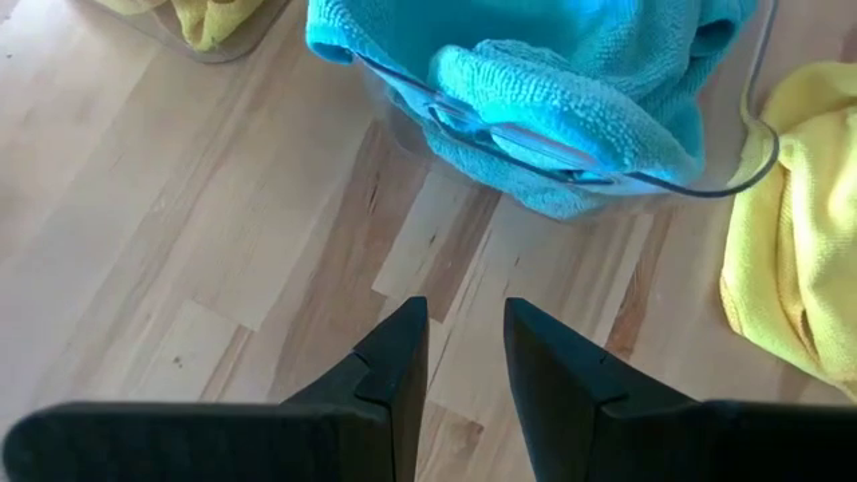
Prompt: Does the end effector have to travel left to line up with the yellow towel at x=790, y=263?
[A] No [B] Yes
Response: A

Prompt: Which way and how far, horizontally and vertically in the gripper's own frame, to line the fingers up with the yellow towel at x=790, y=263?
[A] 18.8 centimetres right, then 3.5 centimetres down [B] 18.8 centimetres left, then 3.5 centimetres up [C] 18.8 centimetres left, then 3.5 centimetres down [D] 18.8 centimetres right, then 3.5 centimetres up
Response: A

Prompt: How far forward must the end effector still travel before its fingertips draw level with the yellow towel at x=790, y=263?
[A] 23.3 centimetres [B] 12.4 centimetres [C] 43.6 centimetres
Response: B

